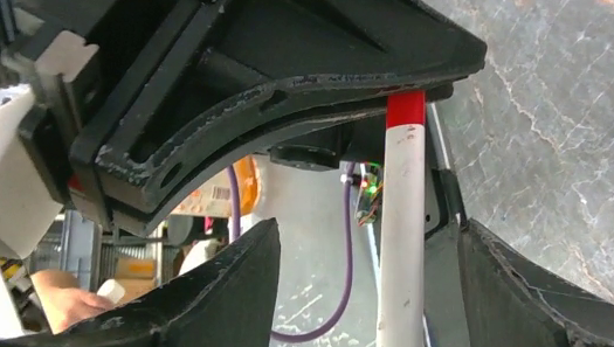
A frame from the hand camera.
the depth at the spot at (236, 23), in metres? 0.141
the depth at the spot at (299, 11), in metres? 0.150
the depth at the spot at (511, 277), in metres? 0.094
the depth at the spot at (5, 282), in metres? 0.113
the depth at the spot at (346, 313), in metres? 0.509
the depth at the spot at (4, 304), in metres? 0.109
